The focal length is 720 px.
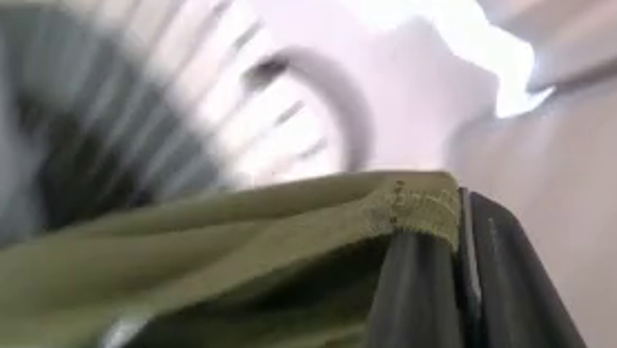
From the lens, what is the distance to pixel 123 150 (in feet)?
2.785

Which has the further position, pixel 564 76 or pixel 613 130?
pixel 564 76

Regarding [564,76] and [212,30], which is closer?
[212,30]

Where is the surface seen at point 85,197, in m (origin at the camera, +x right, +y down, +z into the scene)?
(-0.259, 0.029, 0.884)

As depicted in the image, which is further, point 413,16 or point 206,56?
point 413,16

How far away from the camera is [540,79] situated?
1525 millimetres

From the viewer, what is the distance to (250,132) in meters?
0.686

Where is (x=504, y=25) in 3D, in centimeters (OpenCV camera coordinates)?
(41.0, -30.7, 147.3)

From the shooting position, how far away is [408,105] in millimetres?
1418

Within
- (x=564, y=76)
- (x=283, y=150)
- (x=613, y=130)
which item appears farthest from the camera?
(x=564, y=76)

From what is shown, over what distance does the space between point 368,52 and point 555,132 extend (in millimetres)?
386

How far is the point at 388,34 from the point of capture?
1.439m

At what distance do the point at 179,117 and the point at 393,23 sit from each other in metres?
0.796

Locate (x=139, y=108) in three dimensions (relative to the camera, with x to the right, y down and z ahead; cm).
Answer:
(-17.4, -6.8, 78.7)

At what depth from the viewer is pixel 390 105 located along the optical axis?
138.9 cm

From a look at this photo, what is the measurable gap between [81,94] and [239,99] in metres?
0.237

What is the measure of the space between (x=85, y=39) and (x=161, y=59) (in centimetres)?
8.8

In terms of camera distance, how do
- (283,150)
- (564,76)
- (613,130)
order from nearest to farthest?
1. (283,150)
2. (613,130)
3. (564,76)

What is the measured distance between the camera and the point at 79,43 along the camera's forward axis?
0.763 m

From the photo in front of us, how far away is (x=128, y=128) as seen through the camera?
0.821 m

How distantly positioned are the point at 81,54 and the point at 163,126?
0.351ft

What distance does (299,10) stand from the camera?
4.324 ft

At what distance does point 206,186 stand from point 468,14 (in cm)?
89.3
